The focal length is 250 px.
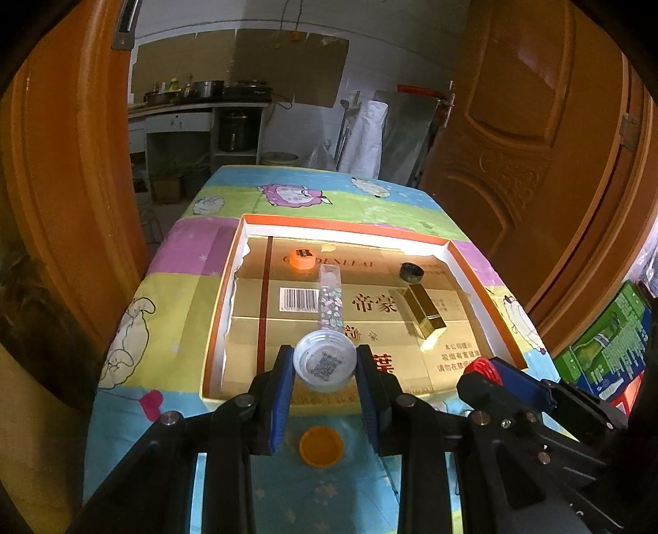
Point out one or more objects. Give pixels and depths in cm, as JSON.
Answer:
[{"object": "white bottle cap", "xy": [324, 362], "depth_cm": 11.6}, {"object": "shallow orange-rimmed box", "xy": [222, 288], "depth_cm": 20.7}, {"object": "orange cap", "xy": [300, 258], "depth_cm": 27.6}, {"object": "gold bar-shaped case", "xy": [426, 316], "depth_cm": 23.9}, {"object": "black cap", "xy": [412, 272], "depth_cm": 29.6}]

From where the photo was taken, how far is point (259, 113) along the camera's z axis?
132.4cm

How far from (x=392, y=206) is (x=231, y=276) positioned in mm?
375

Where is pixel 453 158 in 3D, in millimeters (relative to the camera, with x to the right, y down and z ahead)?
(533, -536, 858)

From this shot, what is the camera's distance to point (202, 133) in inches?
52.00

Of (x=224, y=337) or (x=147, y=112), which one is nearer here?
(x=224, y=337)

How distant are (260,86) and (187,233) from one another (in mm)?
1502

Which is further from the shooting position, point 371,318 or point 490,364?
point 371,318

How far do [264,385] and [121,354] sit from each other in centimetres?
16.8

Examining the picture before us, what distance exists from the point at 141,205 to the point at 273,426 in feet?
6.814

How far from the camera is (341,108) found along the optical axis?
1723 millimetres

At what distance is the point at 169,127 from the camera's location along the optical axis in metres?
1.152

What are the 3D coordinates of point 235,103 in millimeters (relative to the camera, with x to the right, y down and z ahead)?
(-548, -1114, 1163)

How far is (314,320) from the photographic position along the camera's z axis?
23.2 centimetres

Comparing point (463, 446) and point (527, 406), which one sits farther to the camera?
point (527, 406)

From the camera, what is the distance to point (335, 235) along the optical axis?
328mm

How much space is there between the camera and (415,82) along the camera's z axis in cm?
156.2

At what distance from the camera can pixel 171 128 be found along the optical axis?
1159 mm
